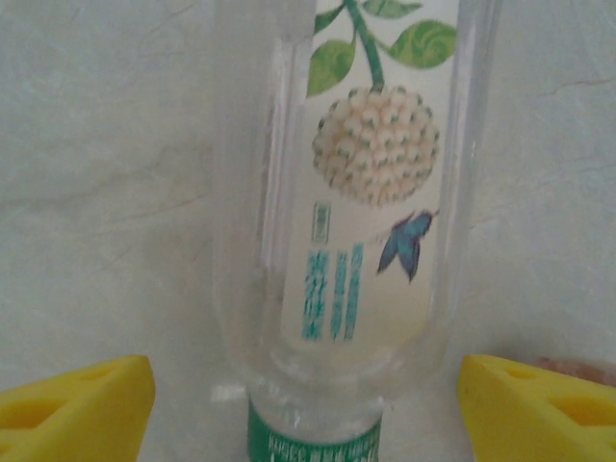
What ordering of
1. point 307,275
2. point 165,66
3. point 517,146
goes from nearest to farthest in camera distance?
point 307,275 → point 165,66 → point 517,146

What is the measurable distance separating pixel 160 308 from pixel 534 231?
141mm

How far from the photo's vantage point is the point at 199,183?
124mm

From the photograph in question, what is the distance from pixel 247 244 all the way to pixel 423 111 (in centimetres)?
7.7

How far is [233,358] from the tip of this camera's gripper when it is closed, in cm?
5.1

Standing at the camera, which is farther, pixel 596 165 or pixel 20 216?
pixel 596 165

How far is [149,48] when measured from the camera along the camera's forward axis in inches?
4.50

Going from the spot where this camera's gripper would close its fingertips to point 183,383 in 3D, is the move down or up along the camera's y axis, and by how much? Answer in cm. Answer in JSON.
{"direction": "down", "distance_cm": 1.9}

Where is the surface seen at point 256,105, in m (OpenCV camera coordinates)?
(-0.015, -0.041, 0.122)

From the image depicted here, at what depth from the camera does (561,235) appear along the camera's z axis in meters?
0.145

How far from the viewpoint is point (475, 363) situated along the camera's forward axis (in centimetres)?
8.5

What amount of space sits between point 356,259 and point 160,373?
97 millimetres

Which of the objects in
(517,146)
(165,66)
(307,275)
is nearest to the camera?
(307,275)

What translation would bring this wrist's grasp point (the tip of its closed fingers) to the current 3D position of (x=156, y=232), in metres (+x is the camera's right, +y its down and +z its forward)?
(-0.049, -0.035, 0.032)

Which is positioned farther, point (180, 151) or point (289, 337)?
point (180, 151)

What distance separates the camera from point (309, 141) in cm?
6.7

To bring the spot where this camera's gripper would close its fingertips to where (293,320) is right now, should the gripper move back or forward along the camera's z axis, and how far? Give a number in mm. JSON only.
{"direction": "back", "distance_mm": 19}

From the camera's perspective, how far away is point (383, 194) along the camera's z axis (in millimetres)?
71

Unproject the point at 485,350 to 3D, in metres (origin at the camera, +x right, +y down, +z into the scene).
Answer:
(0.073, 0.047, 0.150)

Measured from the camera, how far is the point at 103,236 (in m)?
0.122

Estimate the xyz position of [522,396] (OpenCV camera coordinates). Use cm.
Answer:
(4.0, 3.0, 6.8)

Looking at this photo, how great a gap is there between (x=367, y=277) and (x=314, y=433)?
4.6cm

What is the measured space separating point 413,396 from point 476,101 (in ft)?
0.371

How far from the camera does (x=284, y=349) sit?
7.6 centimetres

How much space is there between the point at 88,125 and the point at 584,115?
172mm

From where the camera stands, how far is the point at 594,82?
136 mm
